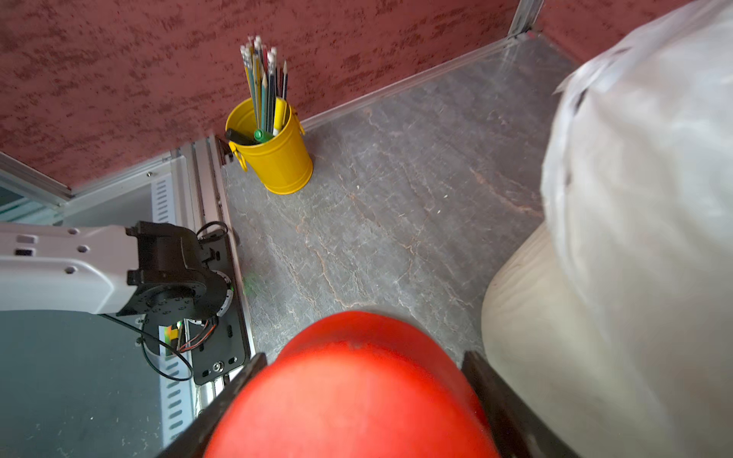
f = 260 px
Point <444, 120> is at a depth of 18.9 inches.
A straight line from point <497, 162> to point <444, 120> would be 4.8 inches long.
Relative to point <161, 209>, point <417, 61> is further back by 4.7 inches.
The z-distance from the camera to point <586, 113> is 5.3 inches.
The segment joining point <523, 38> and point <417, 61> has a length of 9.6 inches.
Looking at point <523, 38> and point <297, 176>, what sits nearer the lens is point <297, 176>.
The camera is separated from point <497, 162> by 17.0 inches.
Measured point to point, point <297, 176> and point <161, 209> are 10.1 inches apart.
